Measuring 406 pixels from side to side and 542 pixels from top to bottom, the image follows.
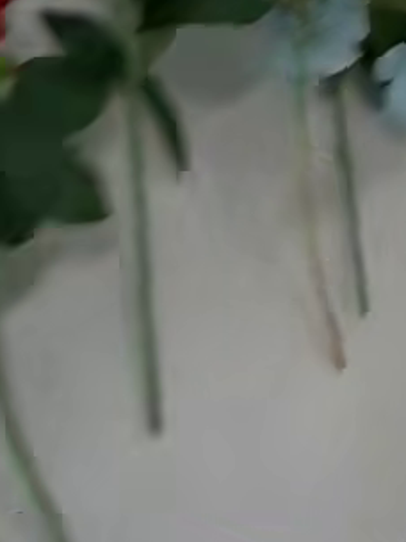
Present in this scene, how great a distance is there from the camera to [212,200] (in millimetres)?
406

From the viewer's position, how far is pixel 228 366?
15.76 inches

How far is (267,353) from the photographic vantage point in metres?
0.417

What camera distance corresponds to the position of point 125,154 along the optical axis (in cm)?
37.5

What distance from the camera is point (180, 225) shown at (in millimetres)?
391

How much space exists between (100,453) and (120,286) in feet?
0.264

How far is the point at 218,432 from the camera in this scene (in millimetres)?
393

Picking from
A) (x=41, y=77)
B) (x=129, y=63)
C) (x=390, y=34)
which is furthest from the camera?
(x=390, y=34)

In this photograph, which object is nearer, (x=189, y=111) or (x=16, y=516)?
(x=16, y=516)

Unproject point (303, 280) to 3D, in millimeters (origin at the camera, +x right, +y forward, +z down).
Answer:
(63, 440, 5)

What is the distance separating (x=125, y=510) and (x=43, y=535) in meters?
0.041

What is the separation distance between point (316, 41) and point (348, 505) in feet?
0.942

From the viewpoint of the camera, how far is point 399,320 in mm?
486

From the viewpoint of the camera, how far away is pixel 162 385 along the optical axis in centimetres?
37.5

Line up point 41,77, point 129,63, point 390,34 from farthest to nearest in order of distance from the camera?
point 390,34
point 129,63
point 41,77

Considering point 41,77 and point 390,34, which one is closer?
point 41,77

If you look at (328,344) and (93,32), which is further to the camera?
(328,344)

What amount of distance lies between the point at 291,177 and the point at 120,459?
197 mm

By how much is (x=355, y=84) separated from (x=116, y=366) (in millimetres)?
268

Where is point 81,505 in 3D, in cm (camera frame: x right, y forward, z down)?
(-5.6, 34.6, 10.7)

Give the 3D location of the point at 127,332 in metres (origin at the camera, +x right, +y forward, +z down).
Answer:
(-0.038, 0.367, 0.030)

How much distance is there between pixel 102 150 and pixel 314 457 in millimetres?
219

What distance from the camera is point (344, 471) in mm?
442
